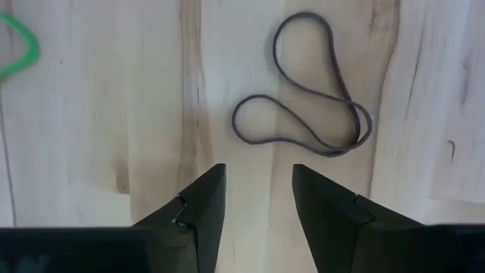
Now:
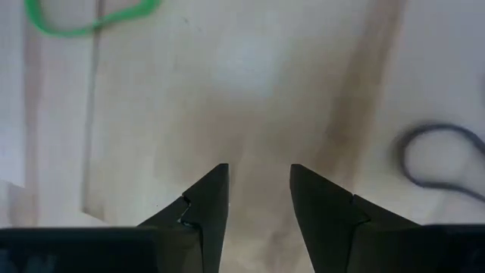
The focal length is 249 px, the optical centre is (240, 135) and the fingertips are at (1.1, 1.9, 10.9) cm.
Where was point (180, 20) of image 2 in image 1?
[57, 62]
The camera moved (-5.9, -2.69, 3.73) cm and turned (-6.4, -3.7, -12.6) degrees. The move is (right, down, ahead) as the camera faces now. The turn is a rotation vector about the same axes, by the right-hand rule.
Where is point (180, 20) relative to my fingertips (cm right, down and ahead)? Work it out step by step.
Match in image 1: (57, 62)
Lens distortion: small
Corrected for the turn = (57, 62) rotated by (6.4, 3.7, 12.6) degrees = (96, -3)
Disparity in x = 96 - 180 = -84 px
Pixels from centre = 96 - 240 = -144 px
Depth = (focal length × move right - pixels from centre × move ahead) / disparity = (249 × (-5.9) - (-144) × 3.73) / (-84) = (-1469.1 - (-537.12)) / (-84) = -931.98 / (-84) = 11.1 cm
Right of the camera = (x - centre x) × depth / focal length = (180 - 240) × 11.1 / 249 = -2.7 cm
Down from the camera = (y - centre y) × depth / focal length = (20 - 135) × 11.1 / 249 = -5.1 cm
From the fingertips = (right, down, depth) - fingertips = (-2.7, -5.1, 11.1) - (1.1, 1.9, 10.9) = (-3.8, -7.0, 0.2) cm
Between the fingers? no
